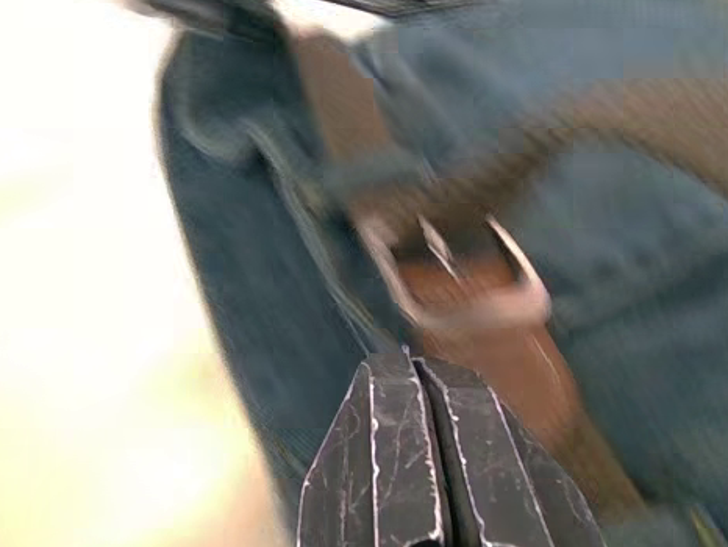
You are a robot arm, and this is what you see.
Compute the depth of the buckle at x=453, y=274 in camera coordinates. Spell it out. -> Fourteen centimetres
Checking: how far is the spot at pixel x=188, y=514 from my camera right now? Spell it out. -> Fifteen centimetres
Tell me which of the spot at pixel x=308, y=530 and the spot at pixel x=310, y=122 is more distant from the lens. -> The spot at pixel x=310, y=122
